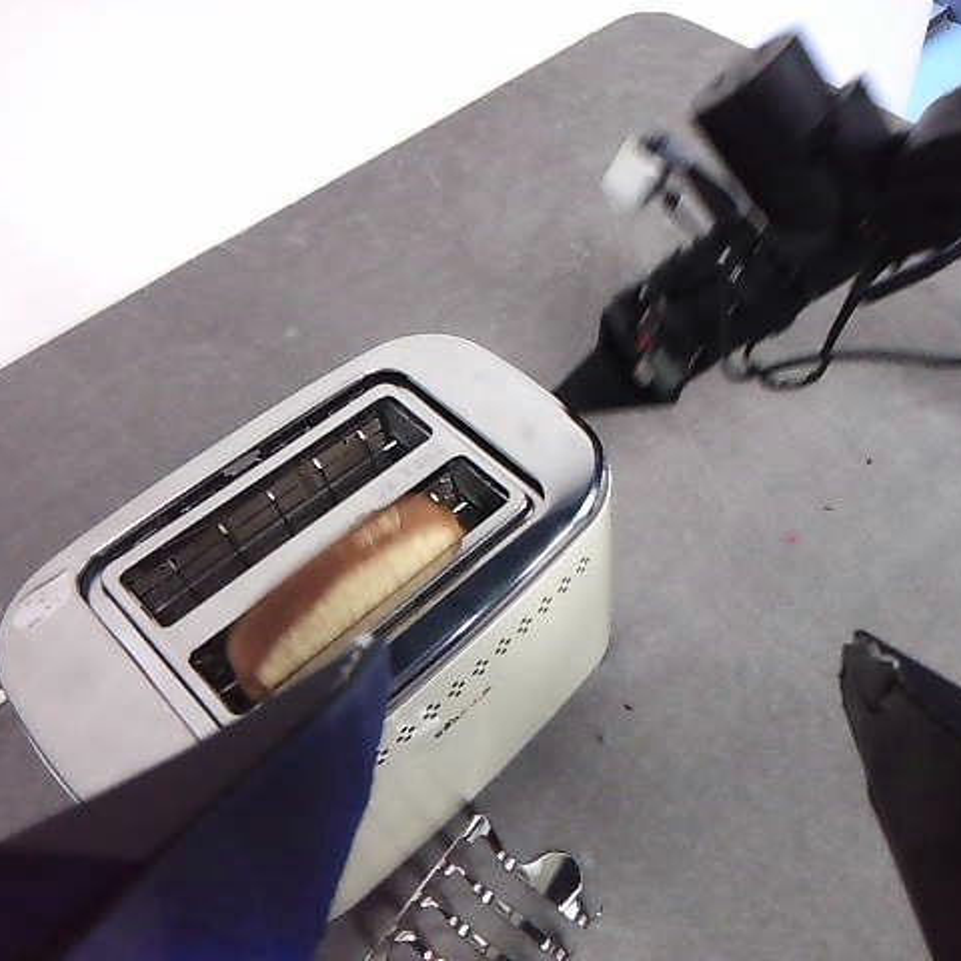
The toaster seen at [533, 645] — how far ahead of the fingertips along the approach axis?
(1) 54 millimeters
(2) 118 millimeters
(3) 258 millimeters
(3)
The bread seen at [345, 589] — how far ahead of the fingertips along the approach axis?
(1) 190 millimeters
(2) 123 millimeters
(1)
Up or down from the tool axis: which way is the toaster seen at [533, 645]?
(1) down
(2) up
(1)
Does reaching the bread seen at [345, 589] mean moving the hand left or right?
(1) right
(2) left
(2)
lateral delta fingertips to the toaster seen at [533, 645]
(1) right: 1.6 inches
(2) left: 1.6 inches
(2)
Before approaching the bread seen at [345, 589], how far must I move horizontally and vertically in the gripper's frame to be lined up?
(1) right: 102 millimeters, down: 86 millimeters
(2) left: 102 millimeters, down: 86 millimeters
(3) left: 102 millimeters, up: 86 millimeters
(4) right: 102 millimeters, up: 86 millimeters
(2)
